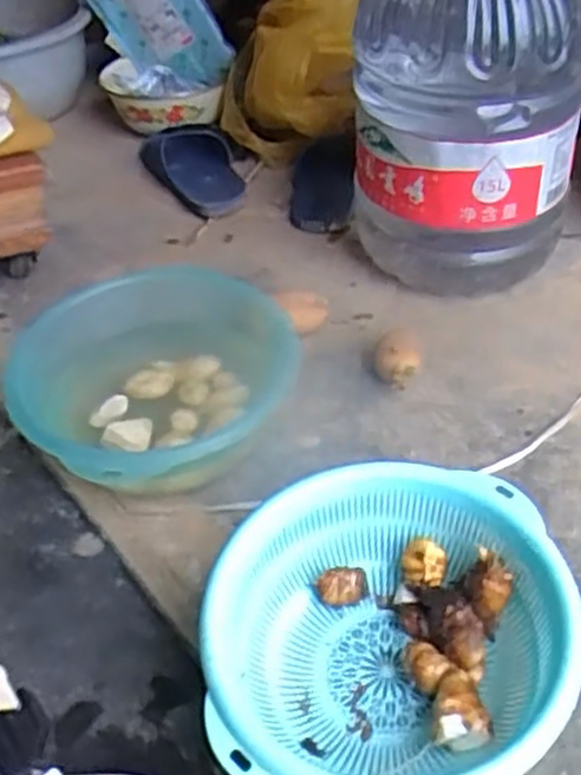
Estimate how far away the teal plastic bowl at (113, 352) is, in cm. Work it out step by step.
Edges: (2, 372), (297, 370)
Actual size ≈ 25.8 cm
Size in pixels = √((297 - 2)² + (372 - 370)²) = 295 px
Focal length ≈ 820 px
Depth = focal length × actual size / size in pixels = 820 × 25.8 / 295 = 71.7 cm
